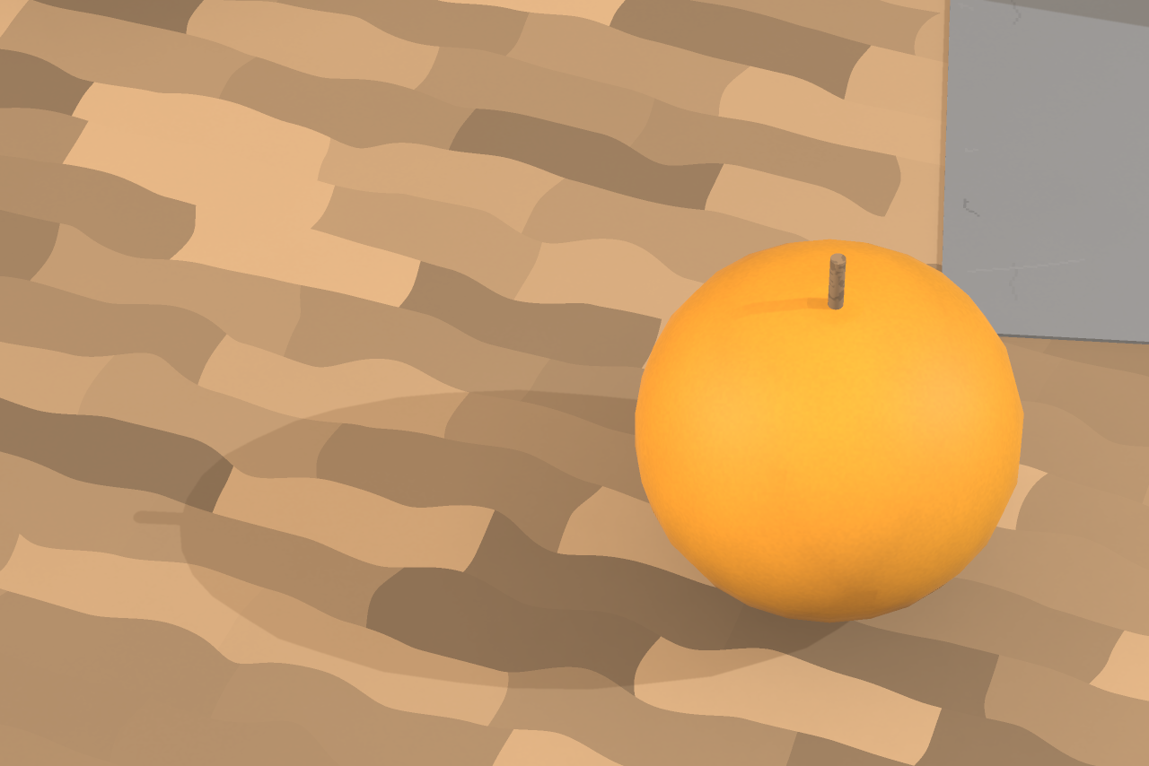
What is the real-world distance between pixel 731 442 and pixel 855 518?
2.3 centimetres

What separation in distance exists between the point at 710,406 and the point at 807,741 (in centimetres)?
5.9

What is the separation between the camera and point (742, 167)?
0.780 metres

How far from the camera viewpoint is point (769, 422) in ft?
2.181

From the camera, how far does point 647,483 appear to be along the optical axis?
0.688 m

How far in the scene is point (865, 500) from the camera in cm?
66.5

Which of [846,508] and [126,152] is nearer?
[846,508]

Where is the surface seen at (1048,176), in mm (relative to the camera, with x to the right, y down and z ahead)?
(87, -38, 777)

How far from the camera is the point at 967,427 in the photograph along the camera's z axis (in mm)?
670

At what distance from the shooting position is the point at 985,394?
0.674 meters

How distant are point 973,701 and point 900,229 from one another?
11.1 centimetres

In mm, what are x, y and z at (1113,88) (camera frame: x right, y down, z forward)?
(101, -55, 793)

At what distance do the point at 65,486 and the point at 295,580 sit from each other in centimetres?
4.6

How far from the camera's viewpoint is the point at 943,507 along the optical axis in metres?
0.670

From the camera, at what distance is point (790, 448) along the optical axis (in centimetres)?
66.4

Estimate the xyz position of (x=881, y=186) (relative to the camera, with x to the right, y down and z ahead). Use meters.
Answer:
(0.056, -0.036, 0.776)

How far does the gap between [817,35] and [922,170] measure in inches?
1.64

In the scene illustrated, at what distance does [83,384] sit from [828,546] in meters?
0.149

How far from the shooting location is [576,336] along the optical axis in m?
0.750

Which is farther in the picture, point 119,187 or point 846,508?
point 119,187
